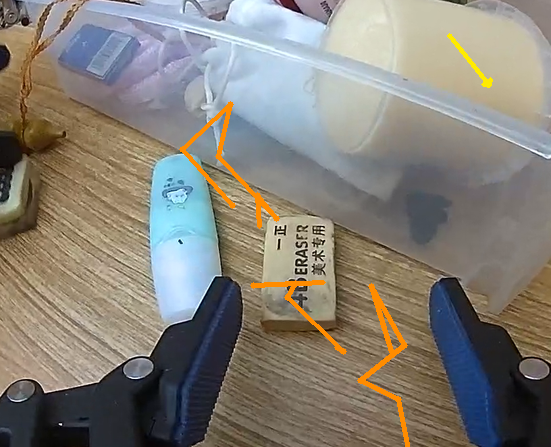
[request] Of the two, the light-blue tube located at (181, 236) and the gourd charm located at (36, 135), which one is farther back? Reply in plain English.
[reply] I'd go with the gourd charm.
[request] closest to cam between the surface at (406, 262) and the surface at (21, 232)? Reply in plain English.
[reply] The surface at (406, 262), by the look of it.
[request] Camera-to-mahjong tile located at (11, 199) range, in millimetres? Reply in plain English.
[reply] Approximately 157 mm.
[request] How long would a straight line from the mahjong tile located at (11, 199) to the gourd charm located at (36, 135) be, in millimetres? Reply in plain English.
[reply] roughly 46 mm
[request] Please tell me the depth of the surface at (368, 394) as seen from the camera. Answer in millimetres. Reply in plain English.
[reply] About 120 mm.
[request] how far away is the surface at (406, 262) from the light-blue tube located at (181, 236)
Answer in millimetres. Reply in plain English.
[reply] Just about 80 mm.
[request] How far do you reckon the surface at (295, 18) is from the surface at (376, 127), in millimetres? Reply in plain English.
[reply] approx 73 mm
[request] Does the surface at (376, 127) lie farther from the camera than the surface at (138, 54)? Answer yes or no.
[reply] no
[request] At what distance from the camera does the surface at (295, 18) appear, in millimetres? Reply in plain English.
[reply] Roughly 146 mm.
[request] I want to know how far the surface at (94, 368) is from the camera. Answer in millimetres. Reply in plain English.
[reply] Roughly 131 mm from the viewpoint.
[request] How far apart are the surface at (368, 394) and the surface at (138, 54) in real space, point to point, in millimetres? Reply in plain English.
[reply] ~140 mm
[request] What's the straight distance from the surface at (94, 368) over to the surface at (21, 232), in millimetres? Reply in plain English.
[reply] It comes to 78 mm.
